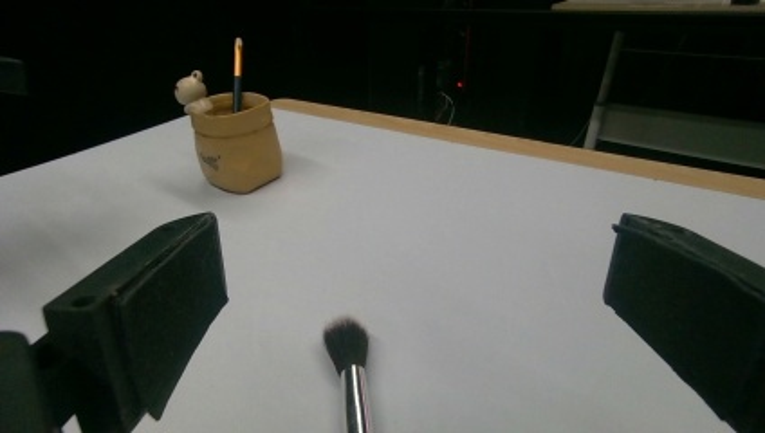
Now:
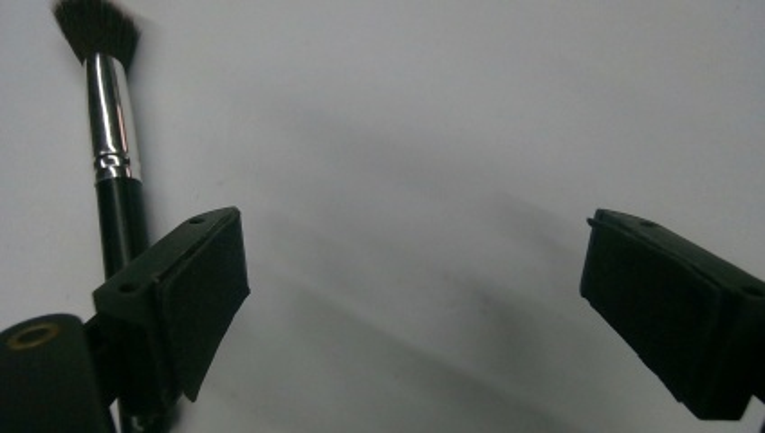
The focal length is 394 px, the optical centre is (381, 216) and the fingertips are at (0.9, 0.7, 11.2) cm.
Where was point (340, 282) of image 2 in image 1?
out of view
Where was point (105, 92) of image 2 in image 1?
[358, 398]
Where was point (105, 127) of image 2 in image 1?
[358, 425]
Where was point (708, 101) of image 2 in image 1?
out of view
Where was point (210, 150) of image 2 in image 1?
out of view
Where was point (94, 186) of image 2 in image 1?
out of view
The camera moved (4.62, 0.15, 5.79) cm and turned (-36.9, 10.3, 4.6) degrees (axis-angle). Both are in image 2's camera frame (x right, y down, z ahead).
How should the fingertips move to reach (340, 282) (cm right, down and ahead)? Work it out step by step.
In image 1: out of view, so can't triangulate
Depth ≈ 11.9 cm
Right of the camera = (x - centre x) × depth / focal length = (340 - 381) × 11.9 / 394 = -1.2 cm
Down from the camera = (y - centre y) × depth / focal length = (282 - 216) × 11.9 / 394 = 2.0 cm
From the fingertips = (right, down, depth) - fingertips = (-1.2, 2.0, 11.9) - (0.9, 0.7, 11.2) = (-2.1, 1.3, 0.7) cm
Between the fingers? maybe
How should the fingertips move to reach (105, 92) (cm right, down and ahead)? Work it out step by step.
In image 1: (358, 398)
Lens distortion: small
With the camera's turn undone = (358, 398) rotated by (36.9, -10.3, -4.6) degrees = (291, 136)
Disparity in x = 291 - 105 = 186 px
Pixels from centre = 291 - 381 = -90 px
Depth = (focal length × move right - pixels from centre × move ahead) / disparity = (394 × 4.62 - (-90) × 5.79) / 186 = (1820.28 - (-521.1)) / 186 = 2341.38 / 186 = 12.6 cm
Right of the camera = (x - centre x) × depth / focal length = (105 - 381) × 12.6 / 394 = -8.8 cm
Down from the camera = (y - centre y) × depth / focal length = (92 - 216) × 12.6 / 394 = -4.0 cm
From the fingertips = (right, down, depth) - fingertips = (-8.8, -4.0, 12.6) - (0.9, 0.7, 11.2) = (-9.7, -4.7, 1.4) cm
Between the fingers? no
